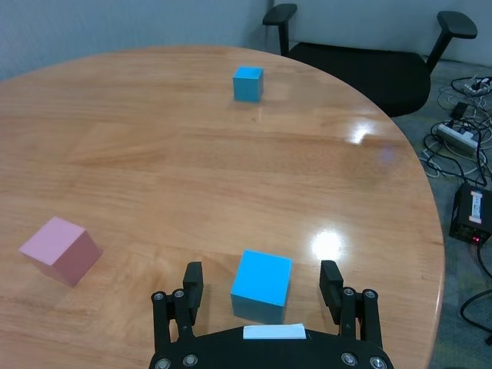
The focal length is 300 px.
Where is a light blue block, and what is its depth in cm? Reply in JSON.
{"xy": [260, 284], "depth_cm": 16.7}
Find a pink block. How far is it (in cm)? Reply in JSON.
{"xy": [61, 250], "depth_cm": 19.0}
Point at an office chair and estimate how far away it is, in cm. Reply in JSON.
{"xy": [370, 58], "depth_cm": 117.9}
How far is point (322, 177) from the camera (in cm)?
26.6
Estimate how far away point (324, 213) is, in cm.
23.9
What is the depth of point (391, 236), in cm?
22.0
